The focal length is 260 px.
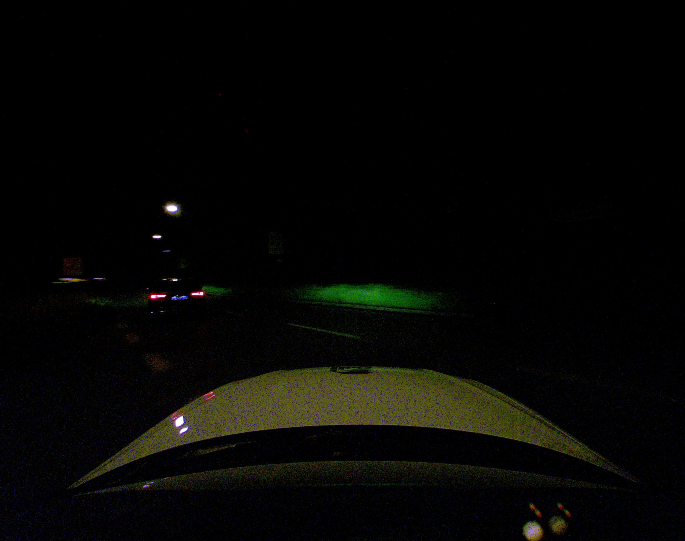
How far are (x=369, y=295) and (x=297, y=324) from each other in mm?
3807

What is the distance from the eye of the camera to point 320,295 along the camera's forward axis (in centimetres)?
1293

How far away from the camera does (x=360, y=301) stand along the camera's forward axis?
11052 millimetres

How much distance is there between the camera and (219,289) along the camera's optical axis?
78.7 feet

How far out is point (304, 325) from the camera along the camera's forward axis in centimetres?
771

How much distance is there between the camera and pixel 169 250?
59922 millimetres

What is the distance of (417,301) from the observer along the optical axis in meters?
9.19

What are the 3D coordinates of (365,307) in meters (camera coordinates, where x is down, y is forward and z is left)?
(1.57, 10.57, -0.76)

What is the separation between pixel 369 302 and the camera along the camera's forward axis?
35.2 ft

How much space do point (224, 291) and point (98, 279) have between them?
80310 millimetres

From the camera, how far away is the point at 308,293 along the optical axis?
13.9m

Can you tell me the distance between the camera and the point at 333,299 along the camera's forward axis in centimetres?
1226

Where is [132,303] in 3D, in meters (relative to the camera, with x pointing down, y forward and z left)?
(2.34, 17.60, 14.77)

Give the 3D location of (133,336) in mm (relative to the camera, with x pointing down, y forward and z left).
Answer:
(1817, 6935, 5787)
